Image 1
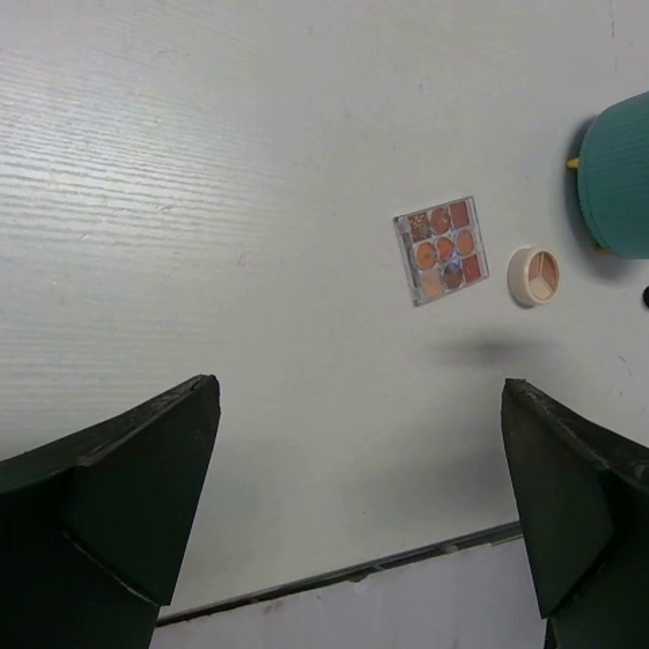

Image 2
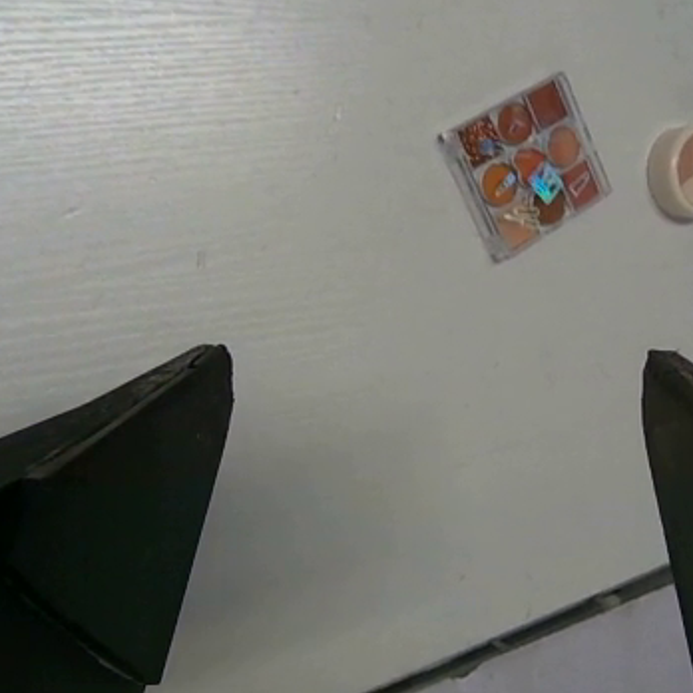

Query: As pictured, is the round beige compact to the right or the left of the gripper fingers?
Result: Right.
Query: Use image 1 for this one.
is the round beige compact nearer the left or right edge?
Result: Right.
